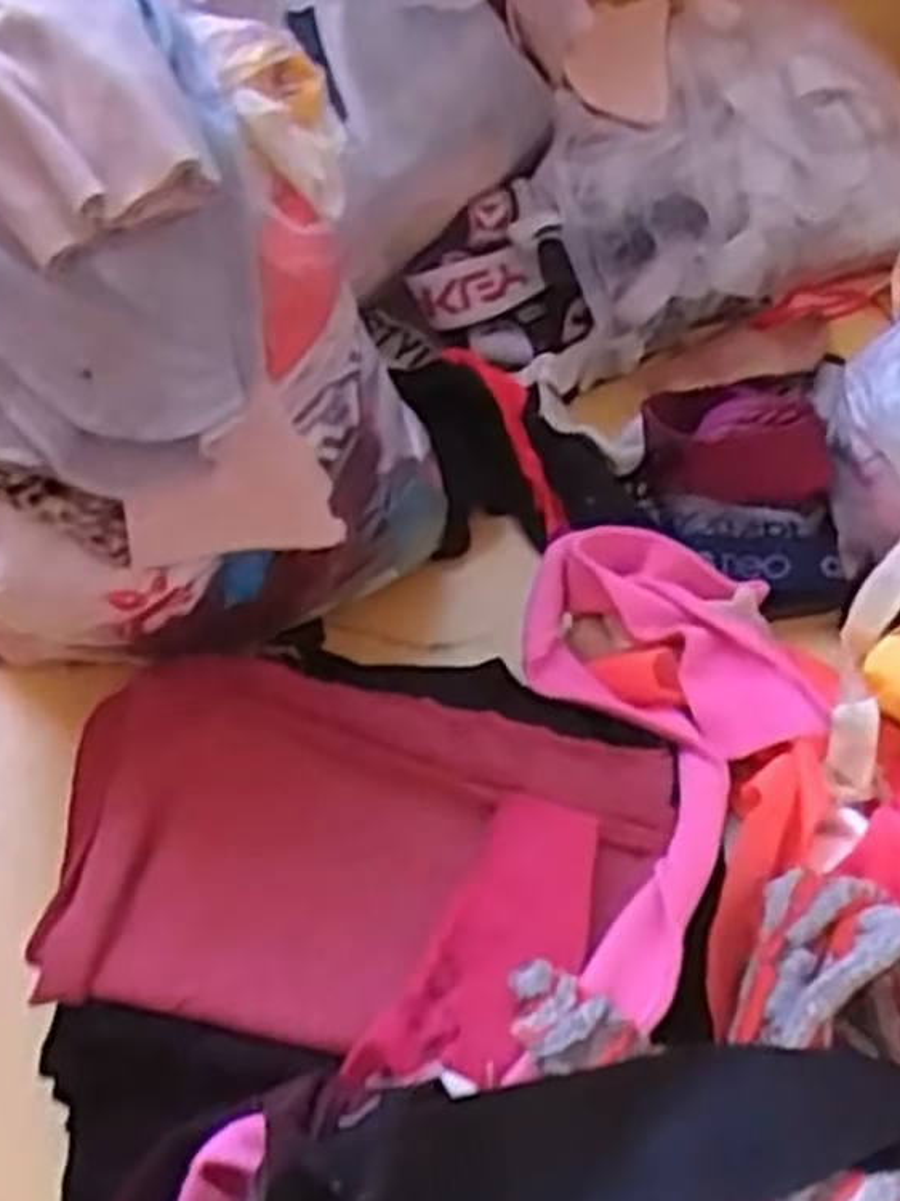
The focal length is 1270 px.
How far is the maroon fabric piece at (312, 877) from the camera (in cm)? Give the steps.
Endpoints: (73, 770), (650, 873)
Actual size ~ 26.7 cm
Size in pixels = sqrt((650 - 73)**2 + (873 - 770)**2) = 586 px
Distance = focal length * actual size / size in pixels = 1270 * 26.7 / 586 = 57.9 cm
